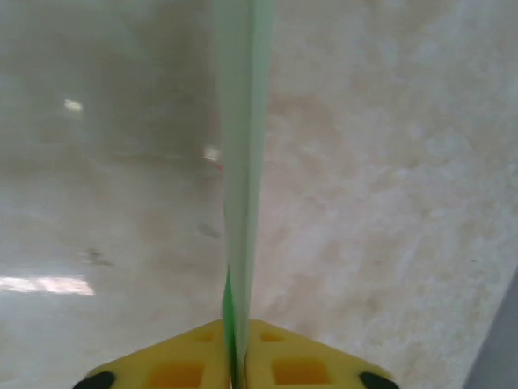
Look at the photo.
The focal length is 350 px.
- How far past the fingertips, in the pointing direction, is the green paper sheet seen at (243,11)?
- approx. 10.4 cm
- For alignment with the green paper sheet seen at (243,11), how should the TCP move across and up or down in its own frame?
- right 0.3 cm, up 8.3 cm
